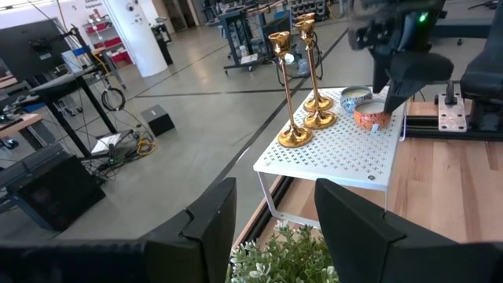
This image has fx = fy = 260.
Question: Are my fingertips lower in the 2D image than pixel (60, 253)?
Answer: no

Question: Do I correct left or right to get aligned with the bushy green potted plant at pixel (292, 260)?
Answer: right

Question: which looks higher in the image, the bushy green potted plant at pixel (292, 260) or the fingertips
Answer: the fingertips

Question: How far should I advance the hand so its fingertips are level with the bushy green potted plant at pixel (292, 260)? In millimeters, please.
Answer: 114 mm

